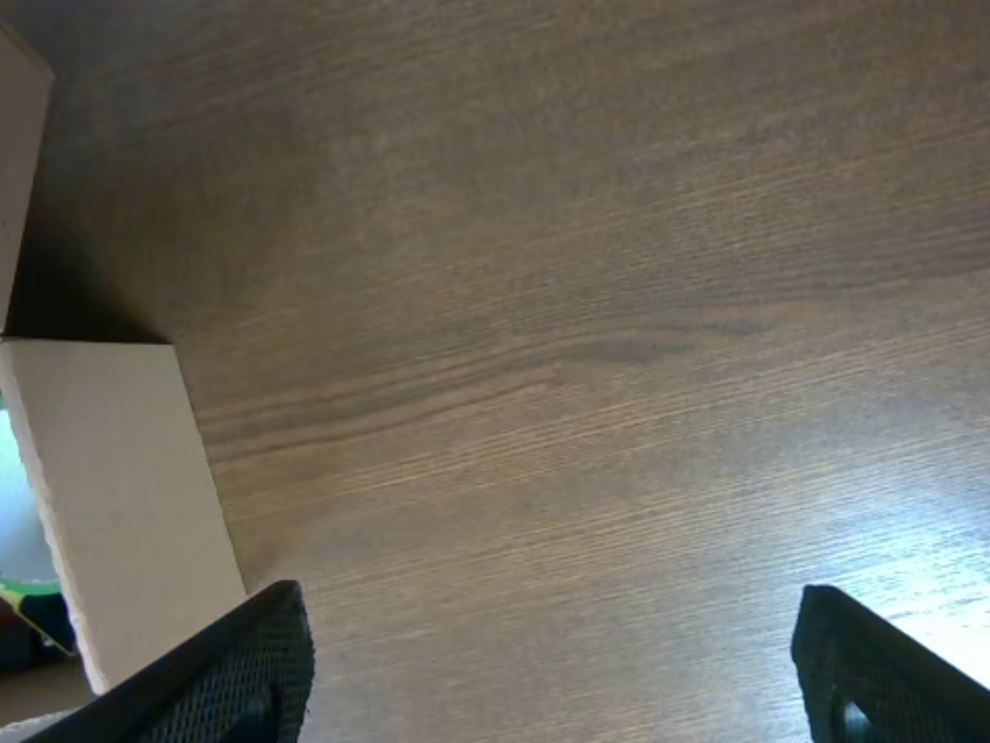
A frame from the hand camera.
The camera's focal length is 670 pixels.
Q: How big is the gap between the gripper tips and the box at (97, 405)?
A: 267 mm.
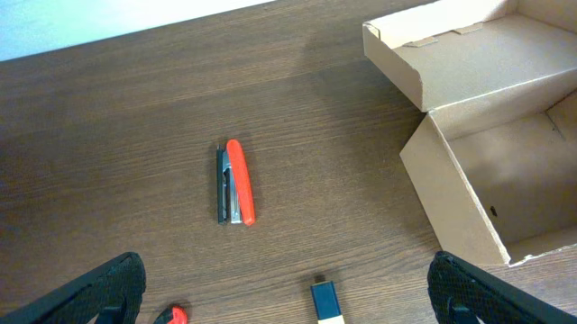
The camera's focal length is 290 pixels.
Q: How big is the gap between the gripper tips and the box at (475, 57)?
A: 330 mm.
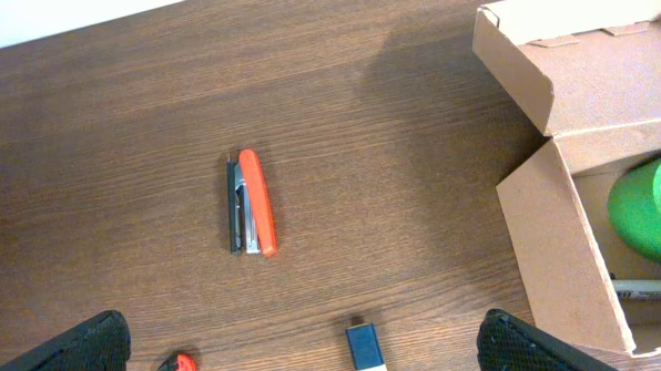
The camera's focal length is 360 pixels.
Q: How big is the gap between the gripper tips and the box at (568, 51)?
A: 319 mm.
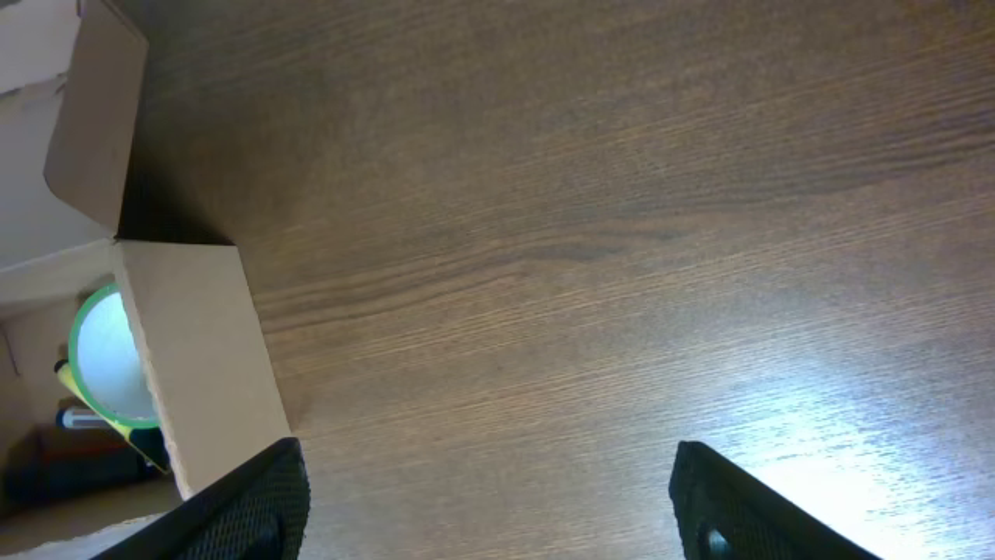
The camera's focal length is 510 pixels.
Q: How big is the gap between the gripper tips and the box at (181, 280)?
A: 261 mm.
